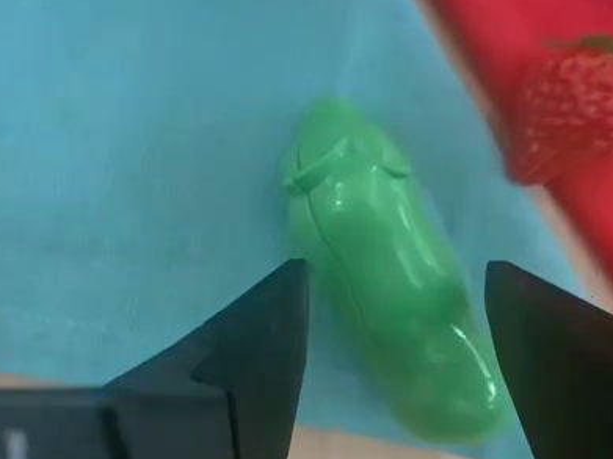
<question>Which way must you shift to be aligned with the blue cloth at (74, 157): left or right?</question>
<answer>left</answer>
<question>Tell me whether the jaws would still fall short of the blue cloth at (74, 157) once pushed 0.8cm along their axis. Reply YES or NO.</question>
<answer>YES</answer>
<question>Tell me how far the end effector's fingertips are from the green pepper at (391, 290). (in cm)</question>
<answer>0.3cm</answer>
